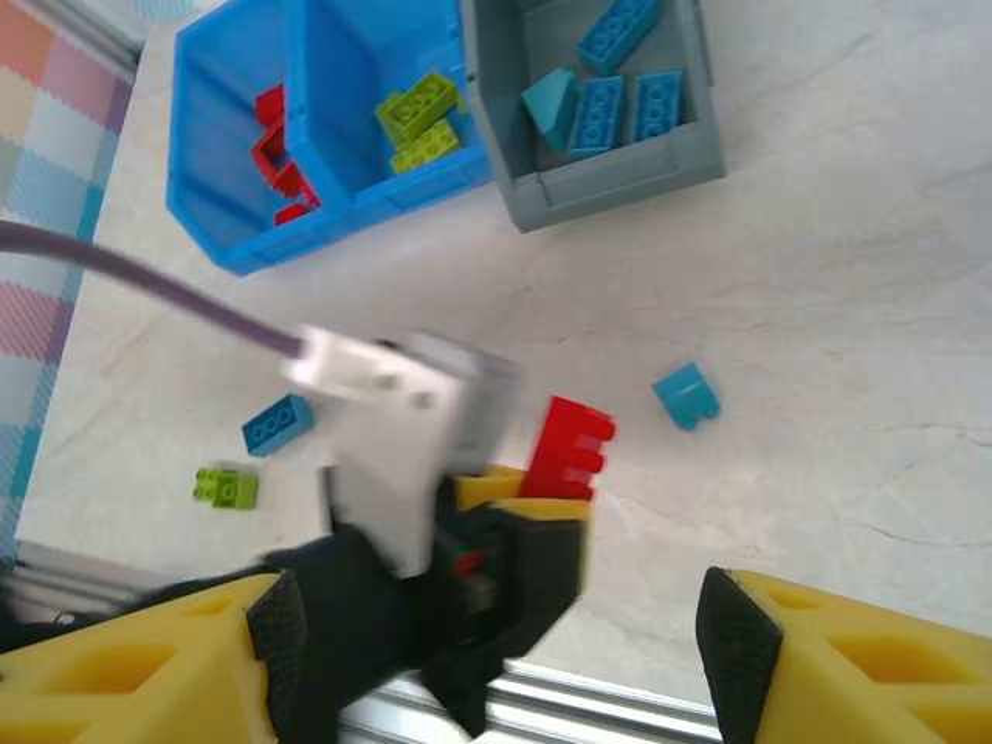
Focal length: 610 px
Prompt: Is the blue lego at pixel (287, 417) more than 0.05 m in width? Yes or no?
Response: no

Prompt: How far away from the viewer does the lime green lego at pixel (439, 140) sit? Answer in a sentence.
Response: The estimated depth of the lime green lego at pixel (439, 140) from the camera is 54 cm.

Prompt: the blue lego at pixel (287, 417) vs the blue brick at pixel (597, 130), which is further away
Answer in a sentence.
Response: Looking at the blue lego at pixel (287, 417) and the blue brick at pixel (597, 130), the one further back is the blue lego.

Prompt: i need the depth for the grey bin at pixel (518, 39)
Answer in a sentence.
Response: The estimated depth of the grey bin at pixel (518, 39) from the camera is 53 cm.

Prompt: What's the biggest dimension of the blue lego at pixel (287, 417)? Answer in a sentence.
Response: Based on the photo, the length of the blue lego at pixel (287, 417) is estimated at 7 cm.

